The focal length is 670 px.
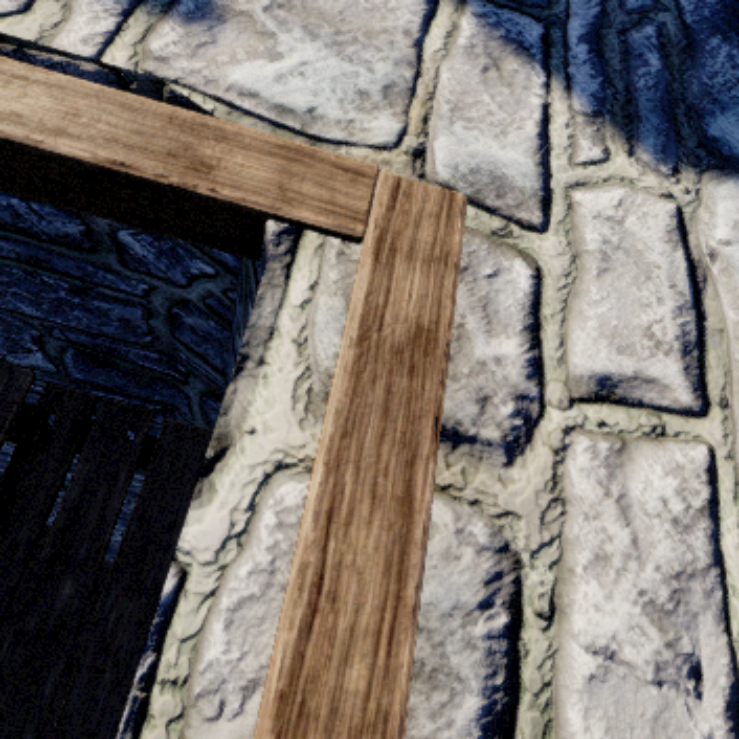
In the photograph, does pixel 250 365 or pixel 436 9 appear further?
pixel 436 9

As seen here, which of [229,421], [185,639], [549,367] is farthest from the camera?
[549,367]

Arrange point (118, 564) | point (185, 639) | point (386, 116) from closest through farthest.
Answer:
1. point (185, 639)
2. point (386, 116)
3. point (118, 564)

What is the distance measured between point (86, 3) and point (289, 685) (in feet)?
5.38

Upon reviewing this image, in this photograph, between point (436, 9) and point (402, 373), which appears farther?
point (436, 9)

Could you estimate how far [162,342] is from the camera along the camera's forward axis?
2.99 metres

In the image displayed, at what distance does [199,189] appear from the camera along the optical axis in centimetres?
143

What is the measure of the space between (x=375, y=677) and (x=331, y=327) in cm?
63

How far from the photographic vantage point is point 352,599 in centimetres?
119

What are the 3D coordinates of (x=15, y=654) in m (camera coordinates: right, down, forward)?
(-1.31, 1.02, 2.66)

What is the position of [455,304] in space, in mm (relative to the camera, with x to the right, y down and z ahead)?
(185, -152, 1471)

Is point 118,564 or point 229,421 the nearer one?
point 229,421

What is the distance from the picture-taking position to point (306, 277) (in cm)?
144

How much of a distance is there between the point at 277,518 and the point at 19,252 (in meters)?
1.85

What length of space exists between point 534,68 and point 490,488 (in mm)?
1274

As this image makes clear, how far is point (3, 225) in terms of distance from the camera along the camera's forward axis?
7.63ft

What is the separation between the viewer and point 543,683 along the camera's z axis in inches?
49.2

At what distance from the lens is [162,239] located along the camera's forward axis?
2234 mm

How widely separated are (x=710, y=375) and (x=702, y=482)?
0.26 m

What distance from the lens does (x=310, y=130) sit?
1609mm

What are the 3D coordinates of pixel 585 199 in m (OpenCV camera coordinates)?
(0.56, -0.45, 1.72)

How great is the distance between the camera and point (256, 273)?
1.72m

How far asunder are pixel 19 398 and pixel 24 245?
0.70m
